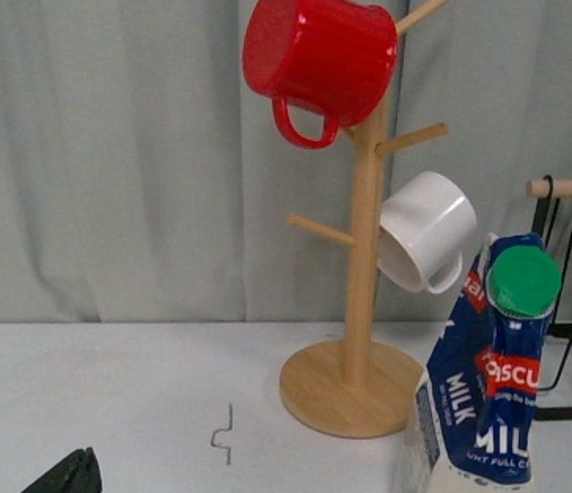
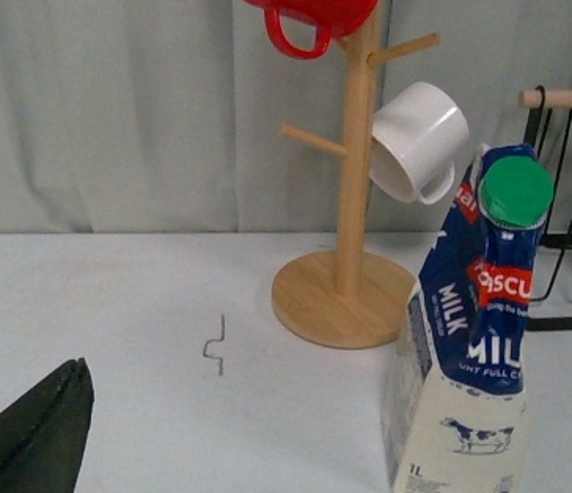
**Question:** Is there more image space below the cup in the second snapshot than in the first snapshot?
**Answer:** Yes.

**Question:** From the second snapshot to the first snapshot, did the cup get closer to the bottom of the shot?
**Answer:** Yes.

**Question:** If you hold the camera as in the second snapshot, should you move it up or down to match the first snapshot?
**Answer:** Up.

